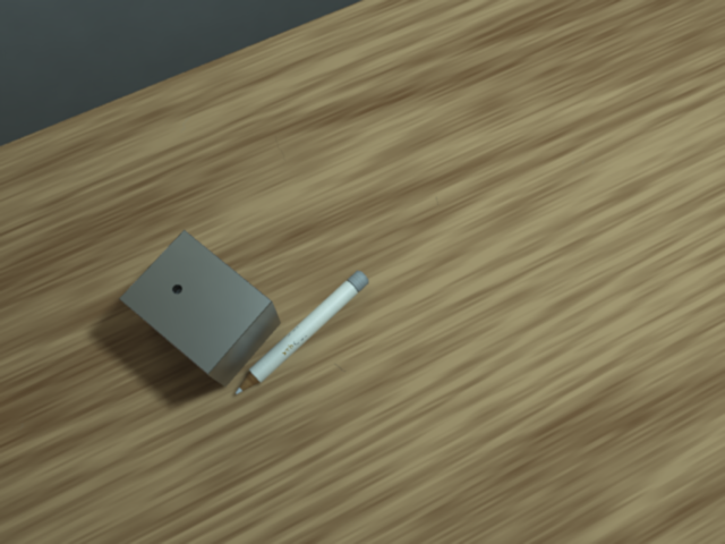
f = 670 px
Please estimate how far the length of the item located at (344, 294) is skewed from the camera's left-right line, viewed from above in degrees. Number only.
44

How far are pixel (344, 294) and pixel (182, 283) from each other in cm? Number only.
10

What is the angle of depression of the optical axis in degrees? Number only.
74

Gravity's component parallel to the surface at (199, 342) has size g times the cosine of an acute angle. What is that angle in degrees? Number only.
90

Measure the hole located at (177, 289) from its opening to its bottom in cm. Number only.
1

